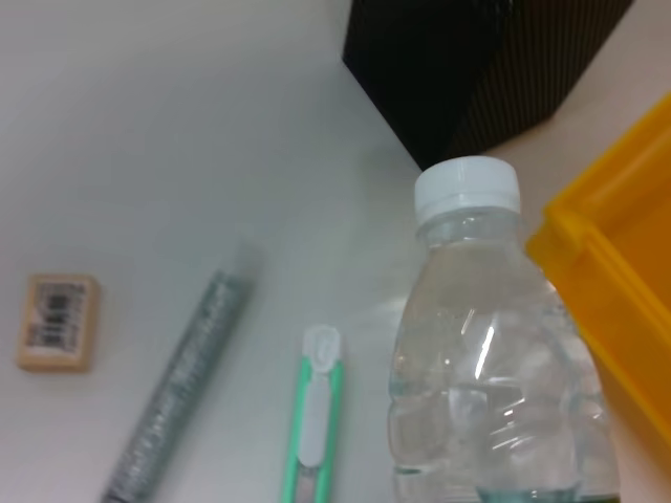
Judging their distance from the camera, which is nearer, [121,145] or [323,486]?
[323,486]

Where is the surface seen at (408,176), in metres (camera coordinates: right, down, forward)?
(0.028, -0.033, 0.270)

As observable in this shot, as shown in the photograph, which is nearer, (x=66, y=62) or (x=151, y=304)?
(x=151, y=304)

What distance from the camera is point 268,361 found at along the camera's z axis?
0.232 m

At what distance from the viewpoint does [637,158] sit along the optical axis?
0.188 m

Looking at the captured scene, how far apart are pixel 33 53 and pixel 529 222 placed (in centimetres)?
22.1

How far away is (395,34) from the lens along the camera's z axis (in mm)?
241

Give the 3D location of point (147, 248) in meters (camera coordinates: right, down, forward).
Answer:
(-0.074, -0.002, 0.243)

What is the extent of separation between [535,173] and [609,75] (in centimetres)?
7.2

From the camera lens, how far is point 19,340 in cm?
21.5

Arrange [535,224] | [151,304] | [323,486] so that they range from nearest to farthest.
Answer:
[323,486], [151,304], [535,224]

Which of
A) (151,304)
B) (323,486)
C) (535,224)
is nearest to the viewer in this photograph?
(323,486)

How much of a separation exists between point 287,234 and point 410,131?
0.221 ft

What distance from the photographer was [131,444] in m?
0.208

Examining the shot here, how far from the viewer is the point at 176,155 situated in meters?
0.260

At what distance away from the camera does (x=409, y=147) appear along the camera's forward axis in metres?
0.272

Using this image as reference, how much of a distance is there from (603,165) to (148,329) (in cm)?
16.2

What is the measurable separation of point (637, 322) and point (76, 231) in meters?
0.198

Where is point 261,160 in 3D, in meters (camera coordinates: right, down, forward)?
(-0.034, -0.038, 0.264)

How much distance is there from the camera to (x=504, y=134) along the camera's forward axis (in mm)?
273

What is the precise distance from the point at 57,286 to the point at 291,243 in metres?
0.085

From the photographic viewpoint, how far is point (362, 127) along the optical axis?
0.909ft

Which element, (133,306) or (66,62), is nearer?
(133,306)
